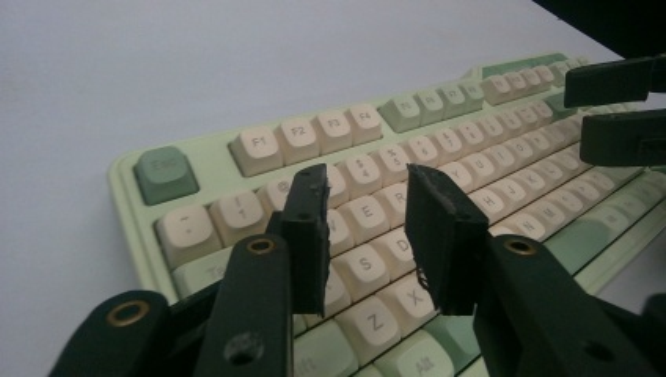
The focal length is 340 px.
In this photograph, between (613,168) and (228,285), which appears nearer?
(228,285)

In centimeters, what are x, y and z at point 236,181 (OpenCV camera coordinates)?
(-4.0, -0.3, 14.0)

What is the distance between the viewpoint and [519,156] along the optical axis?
0.19 meters

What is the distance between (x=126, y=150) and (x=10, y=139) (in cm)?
5.0

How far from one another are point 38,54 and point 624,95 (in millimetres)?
350

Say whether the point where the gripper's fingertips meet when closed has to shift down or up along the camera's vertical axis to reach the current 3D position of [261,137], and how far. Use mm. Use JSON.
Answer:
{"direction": "up", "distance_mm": 24}

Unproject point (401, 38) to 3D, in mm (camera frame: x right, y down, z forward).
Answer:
(65, -142, 322)

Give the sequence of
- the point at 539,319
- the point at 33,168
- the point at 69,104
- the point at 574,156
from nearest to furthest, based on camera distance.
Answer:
the point at 539,319, the point at 33,168, the point at 69,104, the point at 574,156

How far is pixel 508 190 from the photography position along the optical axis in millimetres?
171

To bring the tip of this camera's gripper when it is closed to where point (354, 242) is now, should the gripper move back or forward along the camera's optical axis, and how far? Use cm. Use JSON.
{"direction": "forward", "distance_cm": 2.4}

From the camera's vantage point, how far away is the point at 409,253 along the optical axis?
0.439 ft

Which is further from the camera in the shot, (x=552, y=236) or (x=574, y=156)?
(x=574, y=156)

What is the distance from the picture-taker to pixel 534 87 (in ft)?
0.79

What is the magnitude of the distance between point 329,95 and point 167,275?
6.61 inches

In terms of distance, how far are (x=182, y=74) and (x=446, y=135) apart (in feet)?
0.55

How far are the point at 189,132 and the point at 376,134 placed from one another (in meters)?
0.10

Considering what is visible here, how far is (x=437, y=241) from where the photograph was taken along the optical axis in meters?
0.08

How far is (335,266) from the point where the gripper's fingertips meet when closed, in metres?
0.03

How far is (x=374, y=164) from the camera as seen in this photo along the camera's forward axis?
0.15 m

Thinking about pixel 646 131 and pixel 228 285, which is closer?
pixel 228 285

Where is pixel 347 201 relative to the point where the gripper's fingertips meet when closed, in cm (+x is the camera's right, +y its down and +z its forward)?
(-0.3, 0.4, 3.5)

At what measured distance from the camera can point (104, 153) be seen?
0.17 metres

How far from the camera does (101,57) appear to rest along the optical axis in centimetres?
21.1

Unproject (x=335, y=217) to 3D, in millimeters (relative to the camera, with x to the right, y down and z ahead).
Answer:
(1, 11, 136)

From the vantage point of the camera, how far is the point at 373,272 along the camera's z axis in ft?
0.41

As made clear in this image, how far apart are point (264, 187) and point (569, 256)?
5.62 inches

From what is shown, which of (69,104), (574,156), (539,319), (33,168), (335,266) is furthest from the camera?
(574,156)
